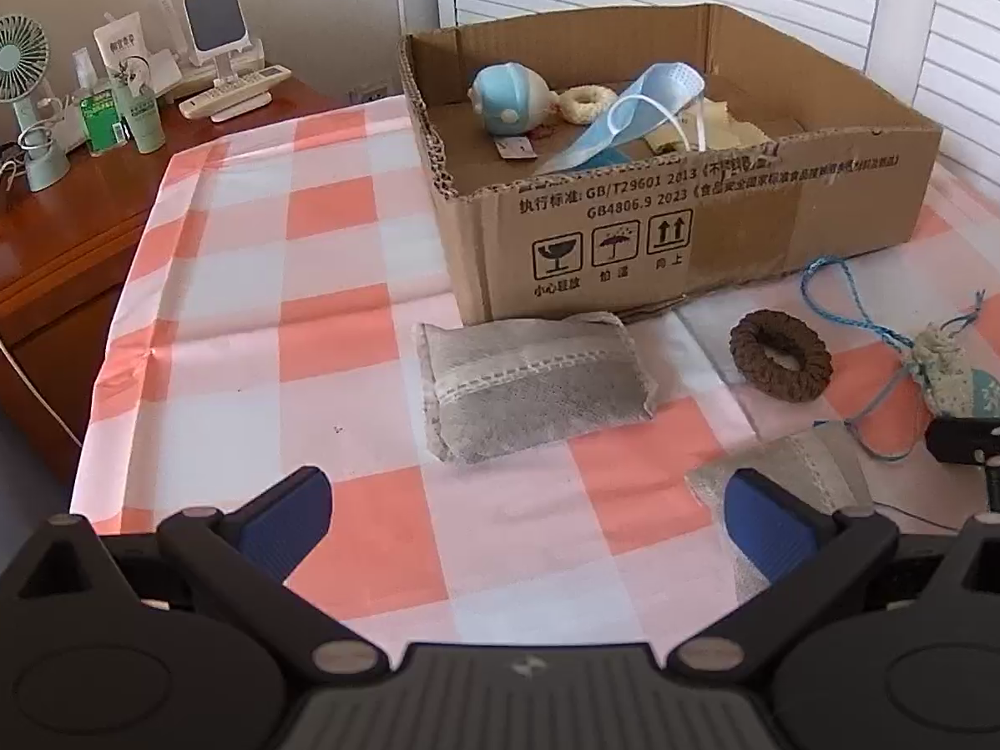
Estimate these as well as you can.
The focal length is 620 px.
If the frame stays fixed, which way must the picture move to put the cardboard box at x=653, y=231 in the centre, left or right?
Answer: Left.
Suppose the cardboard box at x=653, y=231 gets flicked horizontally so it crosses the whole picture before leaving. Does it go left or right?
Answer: Left.
